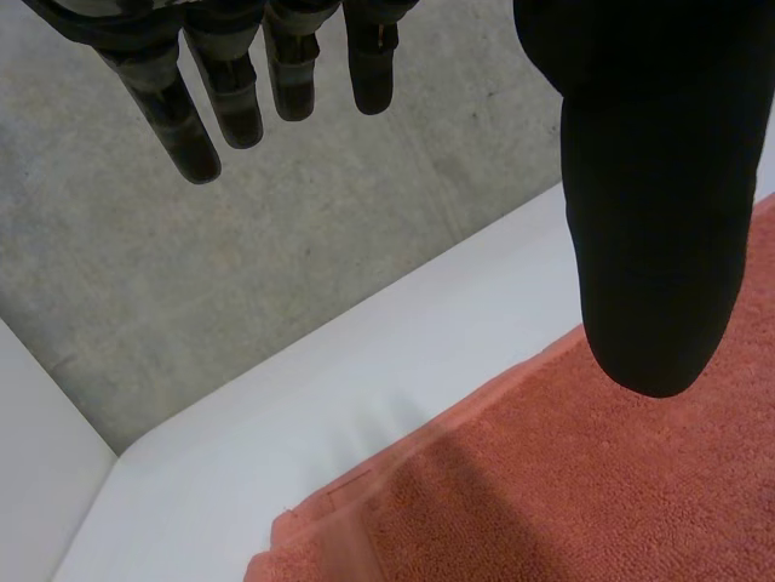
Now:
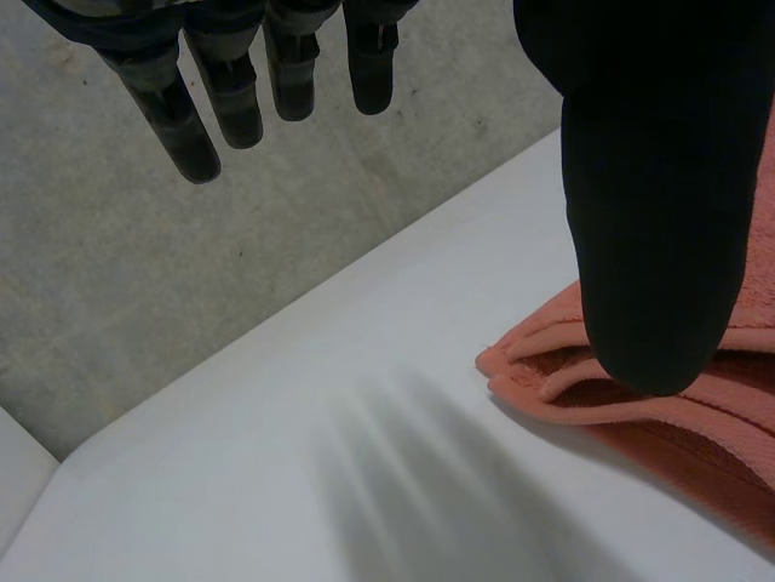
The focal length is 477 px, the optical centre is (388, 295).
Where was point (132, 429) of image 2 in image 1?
[194, 426]
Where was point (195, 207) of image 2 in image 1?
[266, 203]
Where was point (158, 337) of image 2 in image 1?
[220, 333]
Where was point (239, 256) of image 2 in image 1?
[305, 254]
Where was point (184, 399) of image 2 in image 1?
[249, 397]
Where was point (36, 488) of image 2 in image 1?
[97, 479]
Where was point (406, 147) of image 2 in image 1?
[479, 150]
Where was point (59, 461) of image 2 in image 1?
[117, 455]
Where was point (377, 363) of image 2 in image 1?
[477, 366]
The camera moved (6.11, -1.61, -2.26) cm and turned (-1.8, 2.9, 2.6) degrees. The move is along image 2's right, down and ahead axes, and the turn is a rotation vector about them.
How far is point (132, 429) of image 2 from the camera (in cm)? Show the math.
In image 1: (194, 426)
Lens distortion: small
Without the rotation = (194, 426) rotated by (1.8, -2.9, -2.6) degrees = (173, 422)
Shift in x = 173 - 132 = 41 px
Pixels from centre = 173 - 388 = -215 px
Depth = (focal length * move right - pixels from centre * move ahead) / shift = (477 * 6.11 - (-215) * (-2.26)) / 41 = (2914.47 - 485.9) / 41 = 2428.57 / 41 = 59.2 cm
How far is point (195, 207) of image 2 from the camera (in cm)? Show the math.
In image 1: (266, 203)
Lens distortion: small
Without the rotation = (266, 203) rotated by (1.8, -2.9, -2.6) degrees = (235, 192)
Shift in x = 235 - 195 = 40 px
Pixels from centre = 235 - 388 = -153 px
Depth = (focal length * move right - pixels from centre * move ahead) / shift = (477 * 6.11 - (-153) * (-2.26)) / 40 = (2914.47 - 345.78) / 40 = 2568.69 / 40 = 64.2 cm
